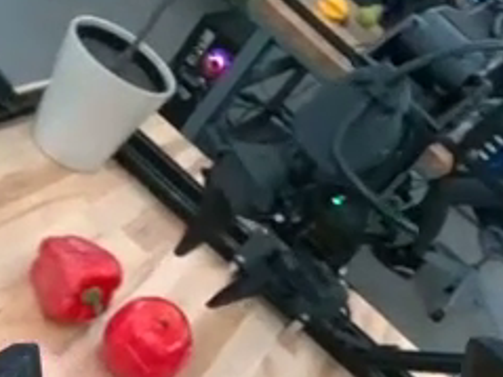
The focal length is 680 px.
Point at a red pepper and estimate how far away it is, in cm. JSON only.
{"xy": [78, 268], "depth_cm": 59.5}
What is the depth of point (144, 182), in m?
0.864
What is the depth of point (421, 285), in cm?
345.8
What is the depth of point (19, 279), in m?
0.625
